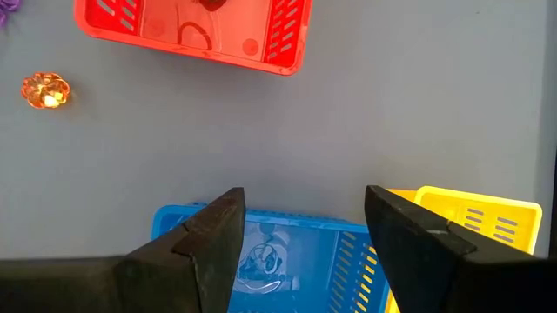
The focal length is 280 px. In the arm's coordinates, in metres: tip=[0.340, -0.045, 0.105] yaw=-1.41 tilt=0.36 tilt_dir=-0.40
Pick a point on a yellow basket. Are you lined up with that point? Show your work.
Yellow basket: pixel (506, 218)
Going straight down, the gripper lands at: (262, 171)
Error right in the image ≈ 0.196 m
Error up in the image ≈ -0.040 m
Image right, in the arm's axes = (cos(yaw), sin(yaw)) = (cos(-1.41), sin(-1.41)) = (0.160, -0.987)
Image up, in the arm's axes = (-sin(yaw), cos(yaw)) = (0.987, 0.160)
Move = error right × image right + error up × image up = 0.196 × (0.160, -0.987) + (-0.040) × (0.987, 0.160) = (-0.008, -0.200) m
Goal = tip + move = (0.340, -0.045) + (-0.008, -0.200) = (0.332, -0.245) m
Length of the move = √((-0.008)² + (-0.200)²) = 0.200 m
Lined up (within 0.02 m)? 0.200 ≥ 0.02, so no
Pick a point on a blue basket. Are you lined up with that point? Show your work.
Blue basket: pixel (310, 270)
Going straight down, the gripper lands at: (262, 171)
Error right in the image ≈ 0.040 m
Error up in the image ≈ -0.084 m
Image right, in the arm's axes = (cos(yaw), sin(yaw)) = (cos(-1.41), sin(-1.41)) = (0.160, -0.987)
Image up, in the arm's axes = (-sin(yaw), cos(yaw)) = (0.987, 0.160)
Move = error right × image right + error up × image up = 0.040 × (0.160, -0.987) + (-0.084) × (0.987, 0.160) = (-0.077, -0.053) m
Goal = tip + move = (0.340, -0.045) + (-0.077, -0.053) = (0.263, -0.098) m
Length of the move = √((-0.077)² + (-0.053)²) = 0.093 m
Lined up (within 0.02 m)? 0.093 ≥ 0.02, so no
